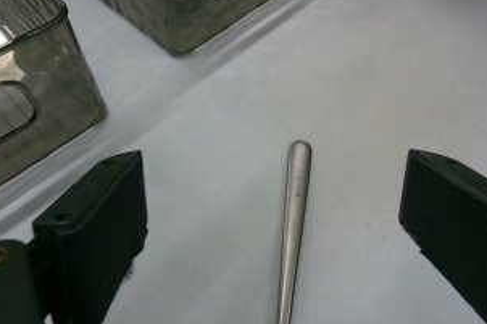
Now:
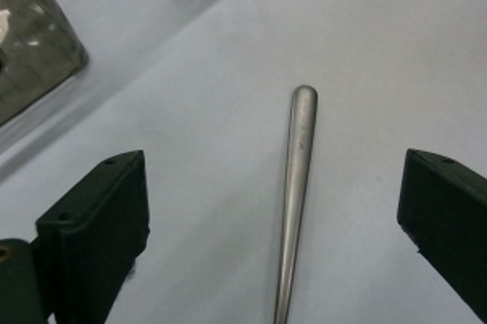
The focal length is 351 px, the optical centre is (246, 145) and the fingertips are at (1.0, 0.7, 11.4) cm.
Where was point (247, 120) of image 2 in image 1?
[248, 170]
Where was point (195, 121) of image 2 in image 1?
[202, 170]
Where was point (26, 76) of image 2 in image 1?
[51, 127]
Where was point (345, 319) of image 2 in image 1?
out of view
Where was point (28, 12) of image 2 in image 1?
[62, 74]
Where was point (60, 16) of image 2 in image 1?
[89, 78]
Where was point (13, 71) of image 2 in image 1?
[41, 123]
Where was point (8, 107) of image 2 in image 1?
[32, 153]
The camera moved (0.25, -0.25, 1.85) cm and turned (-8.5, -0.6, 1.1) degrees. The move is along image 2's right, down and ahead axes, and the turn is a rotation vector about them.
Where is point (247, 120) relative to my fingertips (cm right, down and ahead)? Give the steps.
Match in image 1: (248, 170)
Lens distortion: small
Corrected for the turn = (248, 170) rotated by (8.5, 0.6, -1.1) degrees = (252, 118)
Shift in x = 252 - 247 = 5 px, too small to triangulate
Estimated depth: about 18.2 cm
Right of the camera = (x - centre x) * depth / focal length = (247 - 246) * 18.2 / 351 = 0.1 cm
Down from the camera = (y - centre y) * depth / focal length = (120 - 145) * 18.2 / 351 = -1.3 cm
From the fingertips = (right, down, depth) - fingertips = (0.1, -1.3, 18.2) - (1.0, 0.7, 11.4) = (-0.9, -2.0, 6.8) cm
Would closing now pinch that exact spot? no
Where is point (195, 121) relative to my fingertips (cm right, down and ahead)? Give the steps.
Match in image 1: (202, 170)
Lens distortion: small, but the parallax is too slight for a reliable depth
Estimated depth: about 18.1 cm
Right of the camera = (x - centre x) * depth / focal length = (195 - 246) * 18.1 / 351 = -2.6 cm
Down from the camera = (y - centre y) * depth / focal length = (121 - 145) * 18.1 / 351 = -1.2 cm
From the fingertips = (right, down, depth) - fingertips = (-2.6, -1.2, 18.1) - (1.0, 0.7, 11.4) = (-3.6, -1.9, 6.7) cm
Would closing now pinch that exact spot? no
